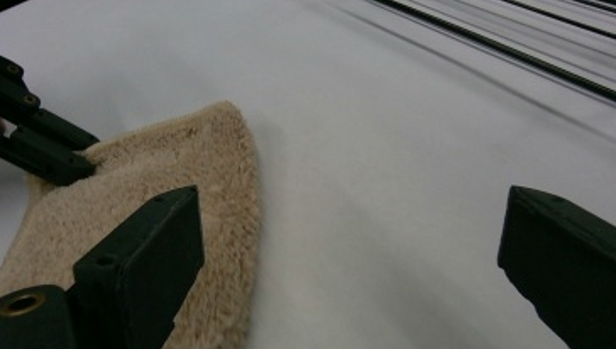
What's the depth to the point at (258, 132)?
Answer:
22.1 centimetres
Distance of the point at (190, 127) relative to the point at (185, 66)?
Answer:
9.2 centimetres
the point at (253, 307) further than 9.8 centimetres from cam
Reply YES or NO.
Answer:
YES
As seen in the photo, which lies farther from the camera: the point at (190, 127) or the point at (185, 66)?
Answer:
the point at (185, 66)
Estimate the distance from the camera to the point at (391, 41).
Answer:
25.1 centimetres
Is the point at (608, 148) in excess of 26 centimetres from the lens? Reply YES or NO.
Answer:
NO
How far is the point at (165, 144) from where the picture was taken?
Answer:
20.6 centimetres
I want to know how far the point at (253, 307) is from the point at (258, 132).
Answer:
10.4 centimetres
